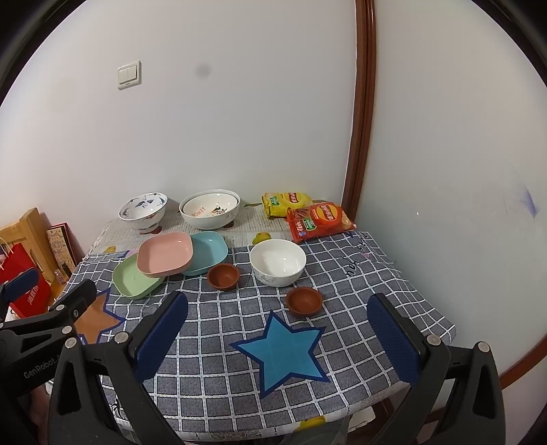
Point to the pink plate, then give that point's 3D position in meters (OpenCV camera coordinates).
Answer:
(165, 253), at (-0.282, 0.050, 0.475)

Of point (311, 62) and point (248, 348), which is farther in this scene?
point (311, 62)

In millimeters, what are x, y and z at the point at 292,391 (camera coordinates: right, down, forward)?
(23, 252, 269)

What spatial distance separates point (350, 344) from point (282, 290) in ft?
0.608

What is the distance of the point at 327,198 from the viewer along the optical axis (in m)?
0.853

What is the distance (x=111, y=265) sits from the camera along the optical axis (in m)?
0.449

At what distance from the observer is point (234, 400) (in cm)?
25.0

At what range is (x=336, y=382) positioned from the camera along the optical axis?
27.7 cm

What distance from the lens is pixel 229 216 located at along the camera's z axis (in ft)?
1.966

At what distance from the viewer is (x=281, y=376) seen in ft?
0.954

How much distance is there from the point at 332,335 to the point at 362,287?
6.08 inches

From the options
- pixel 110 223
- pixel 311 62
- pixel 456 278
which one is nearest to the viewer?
pixel 456 278

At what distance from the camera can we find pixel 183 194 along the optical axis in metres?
0.704

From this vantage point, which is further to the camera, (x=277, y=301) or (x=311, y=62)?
(x=311, y=62)

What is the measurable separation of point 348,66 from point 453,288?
0.784 metres

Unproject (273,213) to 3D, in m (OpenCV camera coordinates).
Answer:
(-0.013, -0.063, 0.673)

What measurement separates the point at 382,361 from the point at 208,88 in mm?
830

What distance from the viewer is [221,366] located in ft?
0.980
